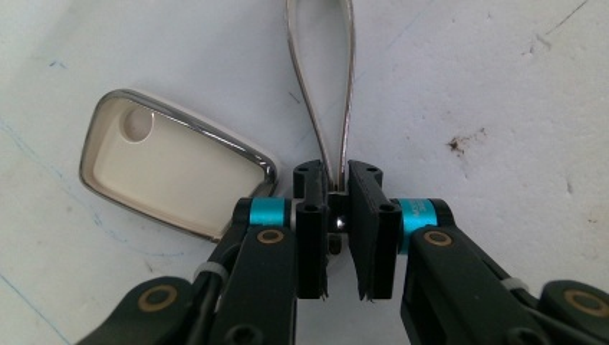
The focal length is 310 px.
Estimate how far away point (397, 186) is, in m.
0.109
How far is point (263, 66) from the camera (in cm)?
11.1
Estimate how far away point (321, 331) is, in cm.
11.8
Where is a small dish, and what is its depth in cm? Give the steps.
Position in the image: (173, 168)
Edges: (154, 217), (198, 117)
Span in the image = sqrt((198 - 154)^2 + (217 - 117)^2) = 109 px
Real span ≈ 4.3 cm
Depth = focal length * real span / span in the image = 310 * 4.3 / 109 = 12.2 cm
